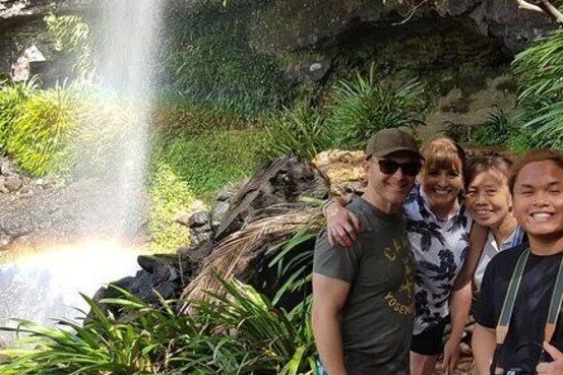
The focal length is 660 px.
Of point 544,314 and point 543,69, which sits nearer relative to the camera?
point 544,314

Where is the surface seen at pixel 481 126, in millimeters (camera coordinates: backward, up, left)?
(-9256, 862, -2820)

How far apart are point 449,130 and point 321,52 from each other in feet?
9.74

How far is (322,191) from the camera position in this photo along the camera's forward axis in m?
5.68

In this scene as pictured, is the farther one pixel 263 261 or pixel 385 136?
pixel 263 261

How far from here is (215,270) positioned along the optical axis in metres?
4.50

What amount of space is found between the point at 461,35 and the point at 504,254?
907cm

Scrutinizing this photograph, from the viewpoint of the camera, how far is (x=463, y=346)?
374 cm

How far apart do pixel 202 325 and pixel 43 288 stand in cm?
620

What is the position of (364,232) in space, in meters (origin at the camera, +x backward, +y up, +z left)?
(-2.18, -0.15, -0.27)

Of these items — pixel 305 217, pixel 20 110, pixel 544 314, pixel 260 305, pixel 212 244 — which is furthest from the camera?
pixel 20 110

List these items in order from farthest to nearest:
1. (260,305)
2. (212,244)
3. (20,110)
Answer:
(20,110) > (212,244) > (260,305)

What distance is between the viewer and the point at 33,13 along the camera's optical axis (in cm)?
1255

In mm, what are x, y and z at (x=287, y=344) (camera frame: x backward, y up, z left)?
(-3765, -883, -32)

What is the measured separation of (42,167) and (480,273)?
10.3 metres

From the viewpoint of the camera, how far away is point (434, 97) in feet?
34.9

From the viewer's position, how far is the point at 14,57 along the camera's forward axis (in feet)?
43.6

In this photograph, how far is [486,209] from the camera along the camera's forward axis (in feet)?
8.32

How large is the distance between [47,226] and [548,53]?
8.18 m

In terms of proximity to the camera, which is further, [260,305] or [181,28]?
[181,28]

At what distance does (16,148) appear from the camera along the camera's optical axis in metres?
11.9

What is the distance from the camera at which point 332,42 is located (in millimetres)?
11153

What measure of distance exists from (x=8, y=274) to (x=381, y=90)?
605cm
